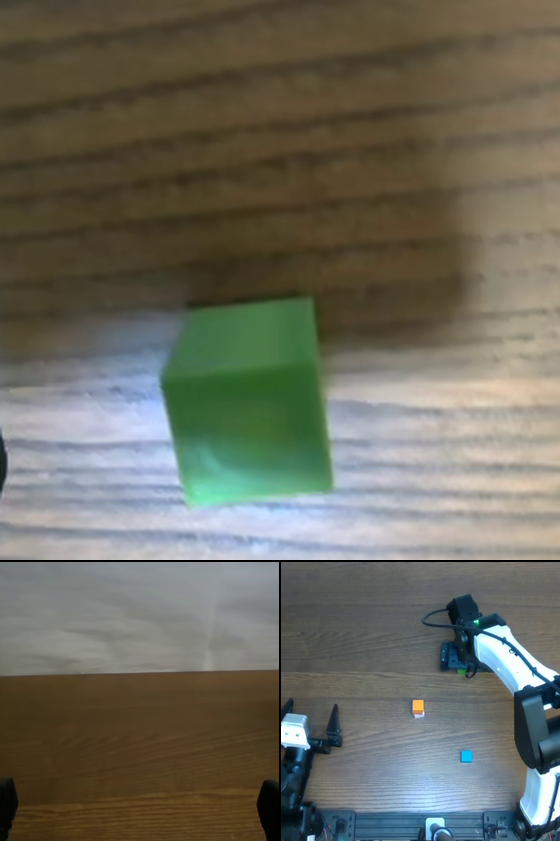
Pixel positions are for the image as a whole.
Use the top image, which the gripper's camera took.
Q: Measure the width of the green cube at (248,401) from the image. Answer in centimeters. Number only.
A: 2.6
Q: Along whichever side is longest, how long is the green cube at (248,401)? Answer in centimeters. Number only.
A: 3.7
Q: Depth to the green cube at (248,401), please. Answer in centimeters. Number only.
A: 10.4
